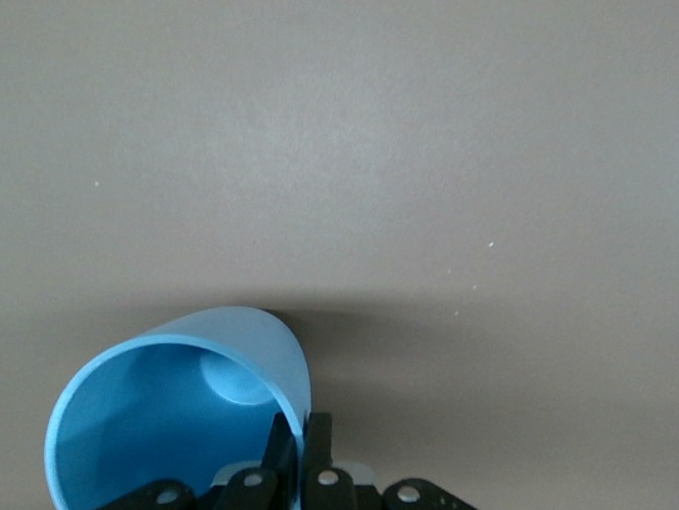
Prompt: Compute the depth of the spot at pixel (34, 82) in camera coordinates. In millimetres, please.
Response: 226

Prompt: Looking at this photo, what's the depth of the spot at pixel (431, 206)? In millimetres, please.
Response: 240

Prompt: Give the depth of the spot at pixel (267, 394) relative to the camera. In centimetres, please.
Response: 23.6

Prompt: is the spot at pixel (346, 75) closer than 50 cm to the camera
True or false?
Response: True.

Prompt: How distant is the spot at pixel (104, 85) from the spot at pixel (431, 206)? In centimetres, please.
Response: 16.7

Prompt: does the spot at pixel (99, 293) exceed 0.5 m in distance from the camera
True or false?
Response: False.

